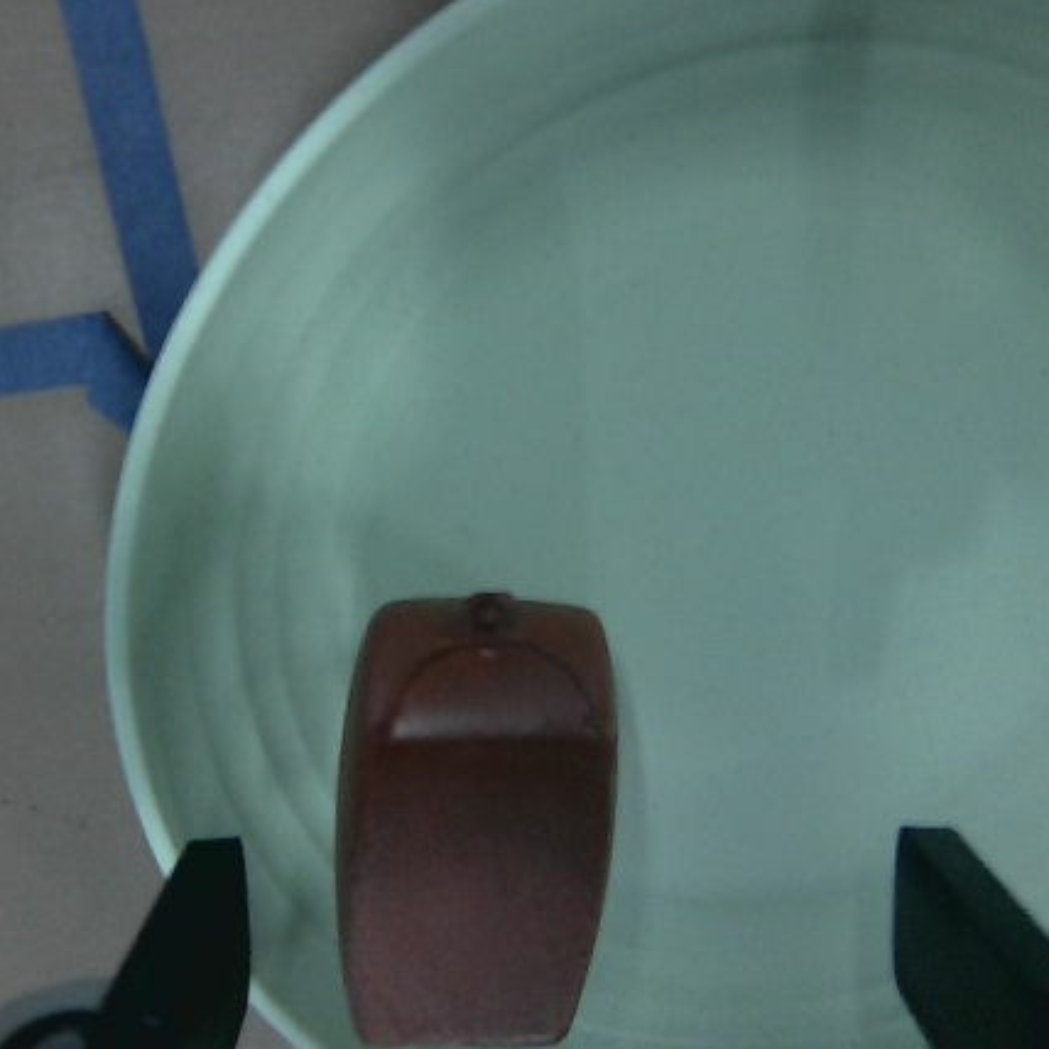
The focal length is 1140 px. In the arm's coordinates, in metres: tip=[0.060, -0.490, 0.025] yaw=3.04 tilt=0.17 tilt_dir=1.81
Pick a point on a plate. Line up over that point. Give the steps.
Plate: at (758, 290)
Going straight down, the gripper lands at: (562, 872)
Error right in the picture ≈ 0.031 m
Error up in the picture ≈ 0.079 m
Picture right, in the arm's axes = (cos(yaw), sin(yaw)) = (cos(3.04), sin(3.04)) = (-0.995, 0.101)
Picture up, in the arm's axes = (-sin(yaw), cos(yaw)) = (-0.101, -0.995)
Move = error right × picture right + error up × picture up = 0.031 × (-0.995, 0.101) + 0.079 × (-0.101, -0.995) = (-0.039, -0.075) m
Target = tip + move = (0.060, -0.490) + (-0.039, -0.075) = (0.021, -0.565) m
Length of the move = √((-0.039)² + (-0.075)²) = 0.085 m
Lined up before moving (within 0.02 m)? 0.085 ≥ 0.02, so no
